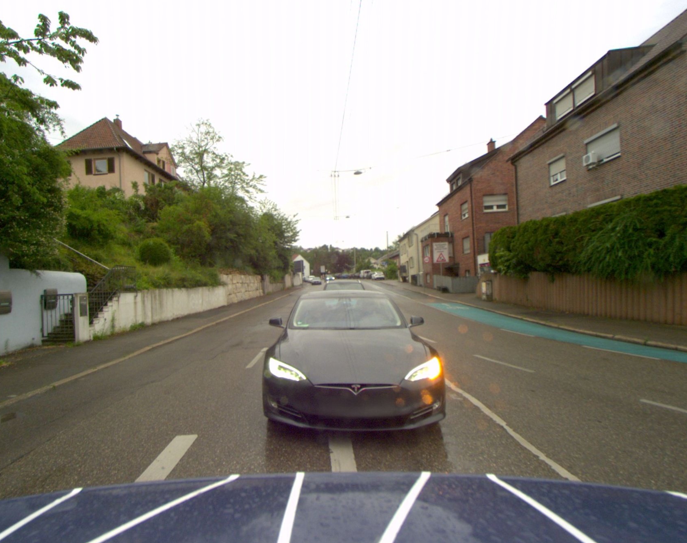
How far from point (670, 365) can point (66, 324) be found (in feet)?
49.4

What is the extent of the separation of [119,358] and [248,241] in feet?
92.7

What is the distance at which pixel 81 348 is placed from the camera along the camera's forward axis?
957 centimetres

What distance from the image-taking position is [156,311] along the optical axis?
46.6 feet

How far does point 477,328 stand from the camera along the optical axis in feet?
43.4

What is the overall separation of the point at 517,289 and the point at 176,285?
16.3 metres

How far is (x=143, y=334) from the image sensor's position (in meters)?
12.3

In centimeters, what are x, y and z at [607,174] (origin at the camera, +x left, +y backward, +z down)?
(-1070, -1698, -393)

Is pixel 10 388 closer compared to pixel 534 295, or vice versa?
pixel 10 388

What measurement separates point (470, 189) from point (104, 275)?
26.6 metres

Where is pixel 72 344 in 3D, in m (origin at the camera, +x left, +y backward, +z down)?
(7.79, -9.68, 2.09)

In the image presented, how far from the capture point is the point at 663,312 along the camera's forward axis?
1228cm

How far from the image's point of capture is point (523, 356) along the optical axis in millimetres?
8664

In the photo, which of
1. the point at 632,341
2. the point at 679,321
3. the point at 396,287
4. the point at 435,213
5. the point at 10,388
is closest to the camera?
the point at 10,388

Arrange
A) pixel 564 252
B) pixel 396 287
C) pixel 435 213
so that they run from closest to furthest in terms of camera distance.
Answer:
pixel 564 252 < pixel 396 287 < pixel 435 213

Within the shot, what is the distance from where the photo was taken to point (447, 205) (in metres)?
37.2

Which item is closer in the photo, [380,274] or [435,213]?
[435,213]

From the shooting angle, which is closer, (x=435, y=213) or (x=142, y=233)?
(x=142, y=233)

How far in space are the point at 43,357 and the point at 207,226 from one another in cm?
1330

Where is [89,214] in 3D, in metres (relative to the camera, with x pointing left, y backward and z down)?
(10.13, -13.72, -2.27)

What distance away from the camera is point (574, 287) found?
603 inches

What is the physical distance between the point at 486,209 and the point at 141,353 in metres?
27.3

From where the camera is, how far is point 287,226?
160 ft
